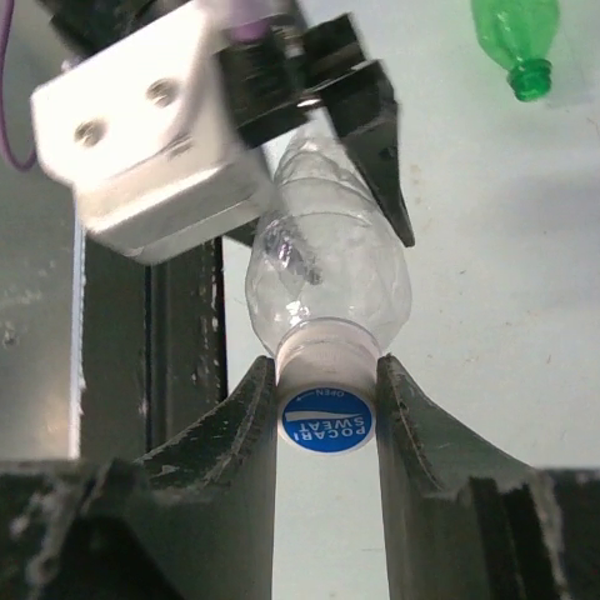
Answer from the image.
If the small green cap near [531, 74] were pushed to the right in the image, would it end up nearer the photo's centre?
no

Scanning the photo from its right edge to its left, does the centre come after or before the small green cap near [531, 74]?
after

